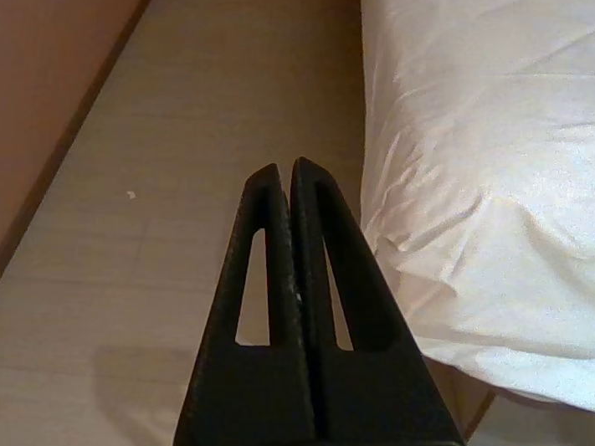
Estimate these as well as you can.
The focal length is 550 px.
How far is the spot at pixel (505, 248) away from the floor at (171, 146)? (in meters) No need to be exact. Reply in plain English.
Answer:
From the spot at pixel (505, 248) to the floor at (171, 146) it is 1.0 m.
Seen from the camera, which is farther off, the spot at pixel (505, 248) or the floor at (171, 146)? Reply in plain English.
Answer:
In this photo, of the spot at pixel (505, 248) and the floor at (171, 146), the more distant one is the floor at (171, 146).
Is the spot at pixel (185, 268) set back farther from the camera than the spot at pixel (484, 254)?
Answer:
yes
